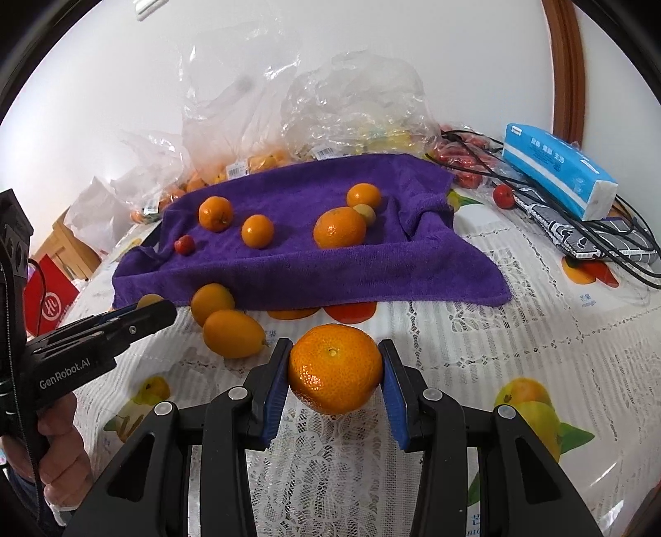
[request] Tell me if point (293, 238) is beyond 16 cm from the camera. True or false?
[reply] True.
[request] I want the one farther from the camera, point (327, 110) or point (208, 166).
[reply] Point (208, 166).
[request] distance from camera to point (334, 228)? Answer in centimetres. Round it.
[reply] Roughly 19 cm.
